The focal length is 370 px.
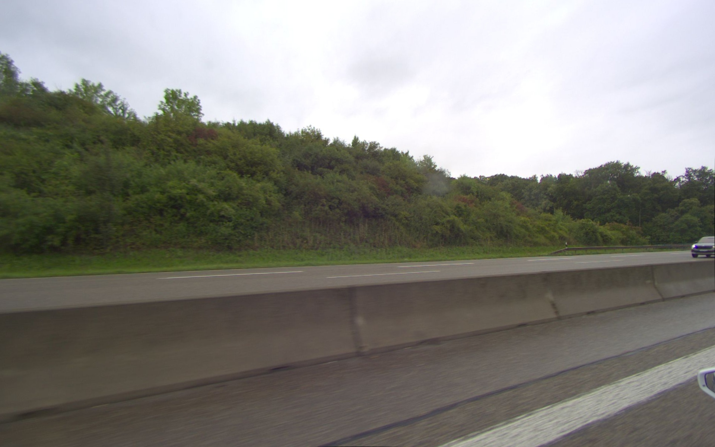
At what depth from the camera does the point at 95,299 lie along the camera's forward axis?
28.5 ft

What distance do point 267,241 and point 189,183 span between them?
20.7 feet

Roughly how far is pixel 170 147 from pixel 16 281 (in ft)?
59.9

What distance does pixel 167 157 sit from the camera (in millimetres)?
28853

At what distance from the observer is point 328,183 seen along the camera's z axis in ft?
105

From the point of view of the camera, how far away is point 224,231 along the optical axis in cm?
2393

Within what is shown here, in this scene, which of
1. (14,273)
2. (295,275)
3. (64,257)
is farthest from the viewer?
(64,257)

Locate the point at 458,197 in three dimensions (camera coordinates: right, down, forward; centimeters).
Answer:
(1181, -334, 4386)

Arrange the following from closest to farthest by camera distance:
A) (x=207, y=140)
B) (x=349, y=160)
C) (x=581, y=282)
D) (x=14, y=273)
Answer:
(x=581, y=282) → (x=14, y=273) → (x=207, y=140) → (x=349, y=160)

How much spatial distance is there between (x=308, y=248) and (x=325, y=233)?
2.86m

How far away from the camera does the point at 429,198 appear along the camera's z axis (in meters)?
37.7

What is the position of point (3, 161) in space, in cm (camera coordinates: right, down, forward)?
(-2201, -385, 2264)

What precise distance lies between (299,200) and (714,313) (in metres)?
27.7

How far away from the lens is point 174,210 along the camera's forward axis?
2400cm

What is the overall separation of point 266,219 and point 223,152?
340 inches

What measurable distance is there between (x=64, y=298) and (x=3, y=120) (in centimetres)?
3134

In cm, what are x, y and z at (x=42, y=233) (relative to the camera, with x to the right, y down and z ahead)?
(-1684, 37, 1940)

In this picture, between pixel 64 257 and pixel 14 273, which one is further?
pixel 64 257

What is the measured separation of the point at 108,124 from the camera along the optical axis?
105 feet

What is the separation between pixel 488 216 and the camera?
41.2 meters

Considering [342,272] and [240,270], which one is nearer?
[342,272]

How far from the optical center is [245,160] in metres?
31.6

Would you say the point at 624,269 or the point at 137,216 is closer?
the point at 624,269
